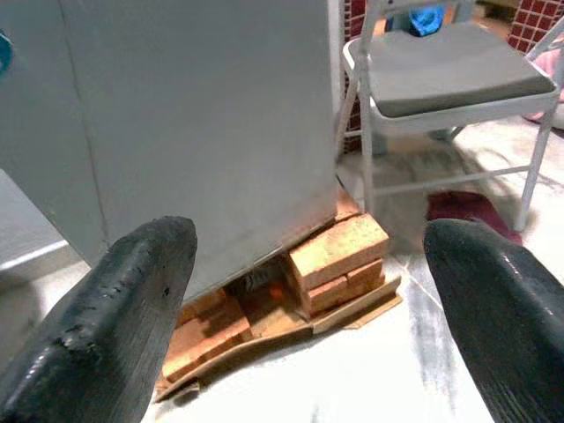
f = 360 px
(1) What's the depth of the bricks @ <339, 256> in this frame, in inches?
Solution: 28.5 in
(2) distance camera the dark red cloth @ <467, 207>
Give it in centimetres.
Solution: 100.1 cm
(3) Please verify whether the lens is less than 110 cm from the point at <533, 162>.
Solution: yes
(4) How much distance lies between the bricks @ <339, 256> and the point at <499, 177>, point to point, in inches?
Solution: 27.1 in
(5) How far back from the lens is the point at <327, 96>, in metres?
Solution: 0.531 m
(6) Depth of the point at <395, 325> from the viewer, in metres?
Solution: 0.801 m
